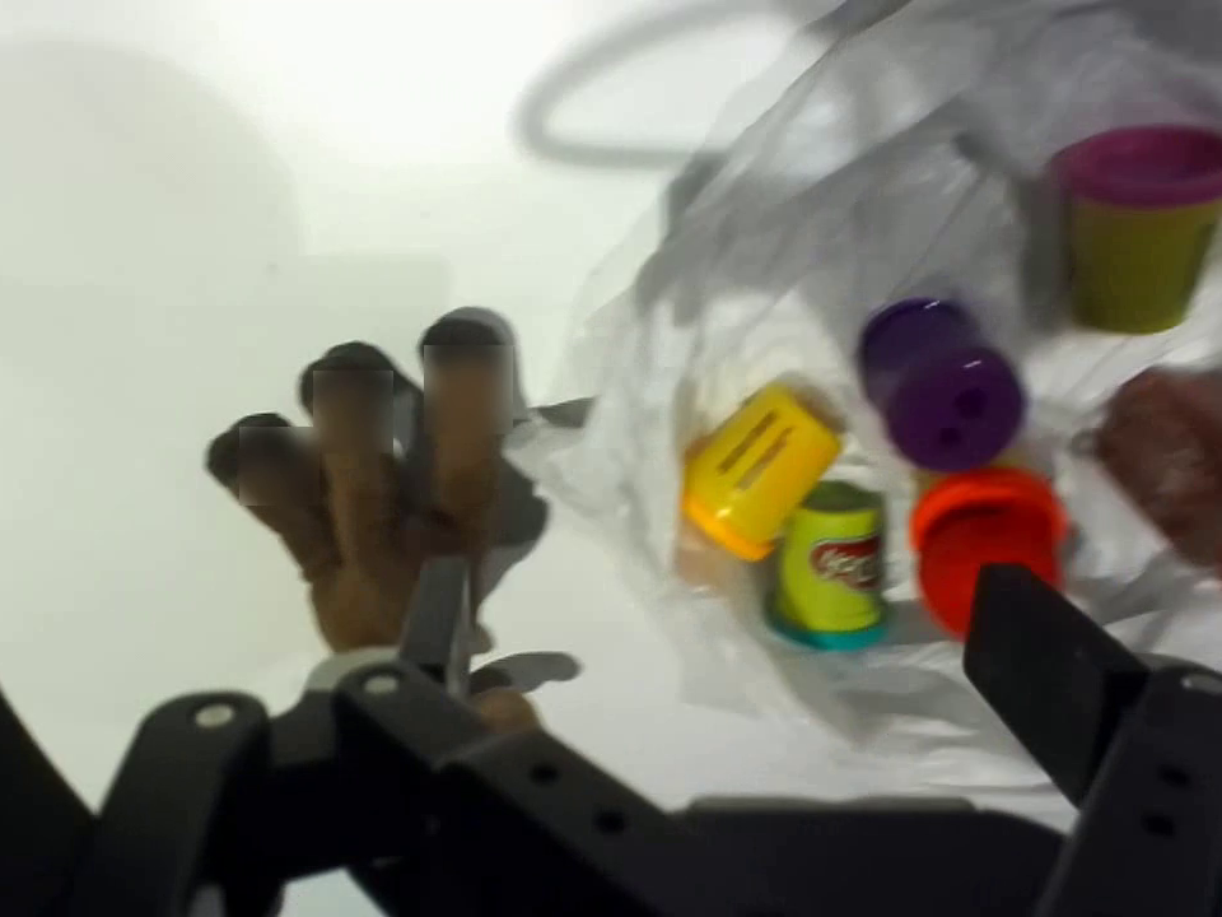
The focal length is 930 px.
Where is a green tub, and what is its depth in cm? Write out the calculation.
Location: (830, 568)
Edge pixels: (775, 565), (885, 565)
Span in pixels = 885 - 775 = 110 px
True span: about 4.2 cm
Depth = focal length * true span / span in pixels = 930 * 4.2 / 110 = 35.5 cm
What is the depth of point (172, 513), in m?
0.427
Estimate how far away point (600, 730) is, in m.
0.477
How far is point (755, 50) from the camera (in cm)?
31.4
